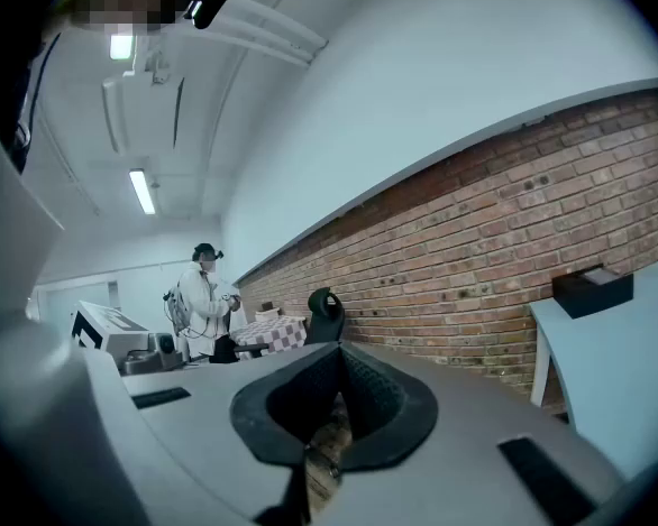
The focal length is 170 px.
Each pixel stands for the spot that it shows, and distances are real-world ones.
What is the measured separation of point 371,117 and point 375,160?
245 mm

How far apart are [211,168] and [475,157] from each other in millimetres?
3263

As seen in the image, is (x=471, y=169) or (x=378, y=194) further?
(x=378, y=194)

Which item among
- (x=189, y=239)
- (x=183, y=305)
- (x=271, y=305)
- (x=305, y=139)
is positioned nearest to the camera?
(x=305, y=139)

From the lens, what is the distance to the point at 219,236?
371.8cm

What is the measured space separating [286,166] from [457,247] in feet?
4.323

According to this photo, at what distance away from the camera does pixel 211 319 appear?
1.257 meters

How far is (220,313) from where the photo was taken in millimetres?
1272

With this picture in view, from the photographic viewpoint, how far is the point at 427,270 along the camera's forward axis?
2.404 ft

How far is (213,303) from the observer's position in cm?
124.3

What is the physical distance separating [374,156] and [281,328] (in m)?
1.429

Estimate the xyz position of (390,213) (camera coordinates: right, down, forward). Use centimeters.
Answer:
(31.8, -25.9, 83.2)

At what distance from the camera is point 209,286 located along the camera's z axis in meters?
1.304

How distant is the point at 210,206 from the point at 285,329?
3.475m

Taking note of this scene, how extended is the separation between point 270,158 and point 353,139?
1050 millimetres

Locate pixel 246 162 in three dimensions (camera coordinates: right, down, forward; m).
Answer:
(-1.117, -1.340, 1.958)

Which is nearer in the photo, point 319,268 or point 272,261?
point 319,268

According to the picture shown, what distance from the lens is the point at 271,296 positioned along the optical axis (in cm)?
219.5

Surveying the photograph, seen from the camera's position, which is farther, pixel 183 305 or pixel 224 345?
pixel 224 345

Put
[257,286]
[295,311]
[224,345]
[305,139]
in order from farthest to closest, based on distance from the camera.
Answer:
[257,286] > [295,311] > [224,345] > [305,139]

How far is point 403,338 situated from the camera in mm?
867

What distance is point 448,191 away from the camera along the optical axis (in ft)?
1.978

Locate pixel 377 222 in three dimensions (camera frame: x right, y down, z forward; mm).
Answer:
(268, -224, 897)
